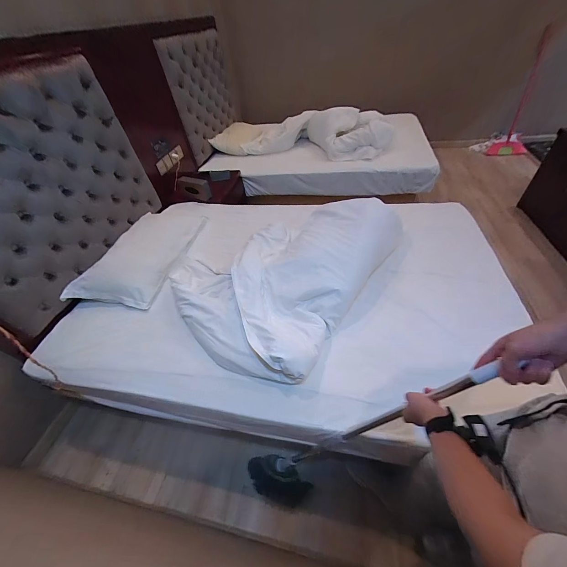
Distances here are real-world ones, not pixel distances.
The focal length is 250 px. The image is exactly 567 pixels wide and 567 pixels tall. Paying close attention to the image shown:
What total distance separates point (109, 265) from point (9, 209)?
17.62 inches

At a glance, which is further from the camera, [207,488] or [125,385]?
[207,488]

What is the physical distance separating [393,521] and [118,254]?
1864 millimetres

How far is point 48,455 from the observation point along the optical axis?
1.270m

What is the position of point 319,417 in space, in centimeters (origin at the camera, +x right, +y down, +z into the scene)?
(11.8, 44.2, 83.4)

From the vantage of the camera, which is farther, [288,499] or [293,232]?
[293,232]

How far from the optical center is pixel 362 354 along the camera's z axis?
3.177 feet

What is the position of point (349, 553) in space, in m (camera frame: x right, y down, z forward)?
(0.258, 1.051, 0.982)

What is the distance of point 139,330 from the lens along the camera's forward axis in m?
1.224

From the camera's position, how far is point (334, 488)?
1090 mm

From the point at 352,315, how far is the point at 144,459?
1270mm

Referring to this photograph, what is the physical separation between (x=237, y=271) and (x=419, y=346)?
2.674 feet

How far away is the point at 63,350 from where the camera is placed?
1.166 meters

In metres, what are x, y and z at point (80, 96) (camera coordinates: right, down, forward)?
(-1.148, -1.055, 1.427)

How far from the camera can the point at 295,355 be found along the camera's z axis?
2.761ft

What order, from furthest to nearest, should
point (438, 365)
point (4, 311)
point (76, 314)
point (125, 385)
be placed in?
point (76, 314) → point (4, 311) → point (125, 385) → point (438, 365)

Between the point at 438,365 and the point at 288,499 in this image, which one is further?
the point at 288,499

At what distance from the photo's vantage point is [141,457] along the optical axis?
1294mm

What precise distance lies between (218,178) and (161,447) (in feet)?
7.314

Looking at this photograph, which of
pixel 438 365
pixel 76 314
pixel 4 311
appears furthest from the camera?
pixel 76 314

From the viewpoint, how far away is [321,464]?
1.129 m

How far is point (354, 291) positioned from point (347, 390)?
436 millimetres

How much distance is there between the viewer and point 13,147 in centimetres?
112.3
